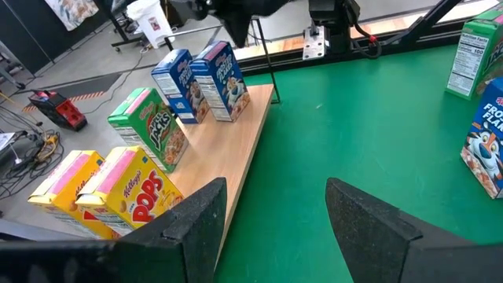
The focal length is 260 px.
Input: Within the frame, could more equal-width items be lined up side by side to the left of the green box near (142, 121) than to its right?
Output: no
Input: If this photo were flipped top-to-bottom, on which side would the yellow cereal box near (130, 192) appear, right or left?
Output: left
